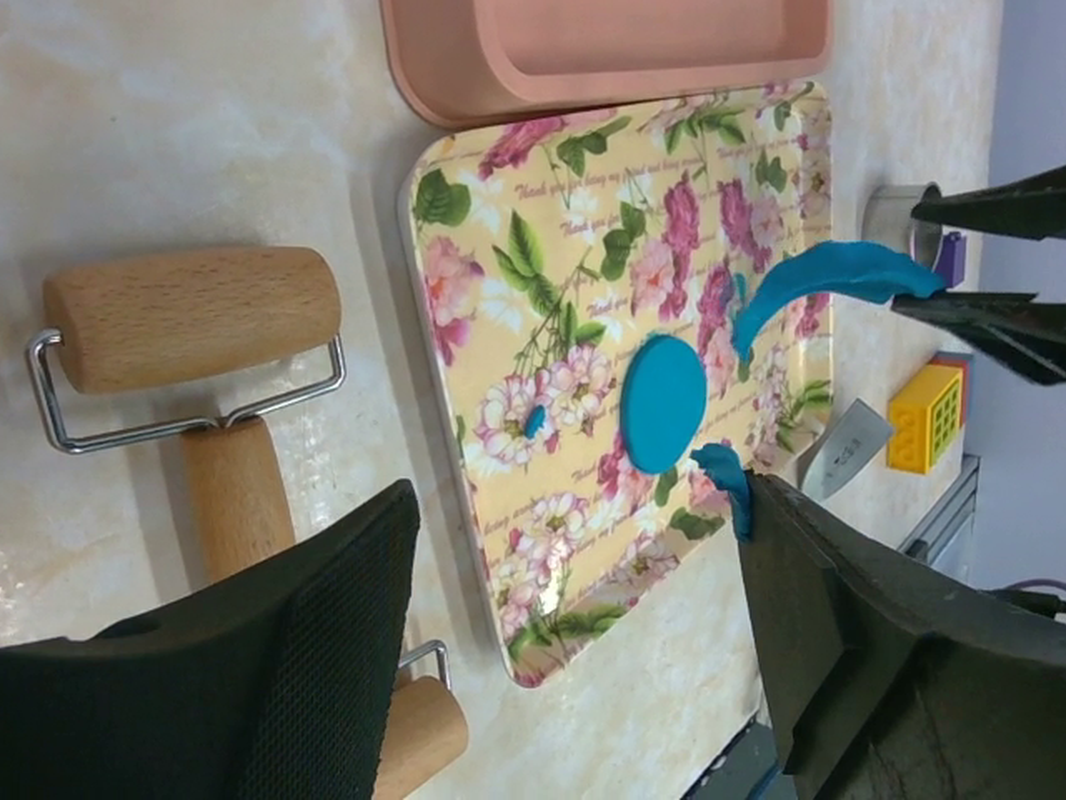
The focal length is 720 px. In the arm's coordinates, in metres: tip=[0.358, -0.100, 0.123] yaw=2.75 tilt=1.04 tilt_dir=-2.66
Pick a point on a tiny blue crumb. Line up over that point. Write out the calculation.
Tiny blue crumb: pixel (715, 457)
Spot straight below the gripper: (328, 428)
Offset right in the picture ≈ 0.017 m
Offset up in the picture ≈ 0.008 m (measured in the arm's xy plane; from this camera angle, the point appears below the landing spot)
Picture right, in the arm's axes = (cos(yaw), sin(yaw)) = (cos(2.75), sin(2.75)) = (-0.924, 0.382)
Picture up, in the arm's axes = (-sin(yaw), cos(yaw)) = (-0.382, -0.924)
Move = offset right × picture right + offset up × picture up = 0.017 × (-0.924, 0.382) + 0.008 × (-0.382, -0.924) = (-0.019, -0.001) m
Goal = tip + move = (0.358, -0.100) + (-0.019, -0.001) = (0.339, -0.101) m
Distance to move = √((-0.019)² + (-0.001)²) = 0.019 m
Already lined up (within 0.02 m)? 0.019 < 0.02, so yes
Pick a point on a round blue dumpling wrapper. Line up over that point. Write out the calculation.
Round blue dumpling wrapper: pixel (667, 384)
Spot straight below the gripper: (328, 428)
Offset right in the picture ≈ 0.166 m
Offset up in the picture ≈ -0.001 m
Picture right, in the arm's axes = (cos(yaw), sin(yaw)) = (cos(2.75), sin(2.75)) = (-0.924, 0.382)
Picture up, in the arm's axes = (-sin(yaw), cos(yaw)) = (-0.382, -0.924)
Move = offset right × picture right + offset up × picture up = 0.166 × (-0.924, 0.382) + (-0.001) × (-0.382, -0.924) = (-0.153, 0.064) m
Goal = tip + move = (0.358, -0.100) + (-0.153, 0.064) = (0.205, -0.036) m
Distance to move = √((-0.153)² + 0.064²) = 0.166 m
Already lined up (within 0.02 m)? 0.166 ≥ 0.02, so no
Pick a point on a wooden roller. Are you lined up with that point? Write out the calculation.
Wooden roller: pixel (172, 317)
Spot straight below the gripper: (328, 428)
Offset right in the picture ≈ -0.052 m
Offset up in the picture ≈ 0.036 m
Picture right, in the arm's axes = (cos(yaw), sin(yaw)) = (cos(2.75), sin(2.75)) = (-0.924, 0.382)
Picture up, in the arm's axes = (-sin(yaw), cos(yaw)) = (-0.382, -0.924)
Move = offset right × picture right + offset up × picture up = -0.052 × (-0.924, 0.382) + 0.036 × (-0.382, -0.924) = (0.034, -0.053) m
Goal = tip + move = (0.358, -0.100) + (0.034, -0.053) = (0.392, -0.153) m
Distance to move = √(0.034² + (-0.053)²) = 0.063 m
Lined up (within 0.02 m)? 0.063 ≥ 0.02, so no
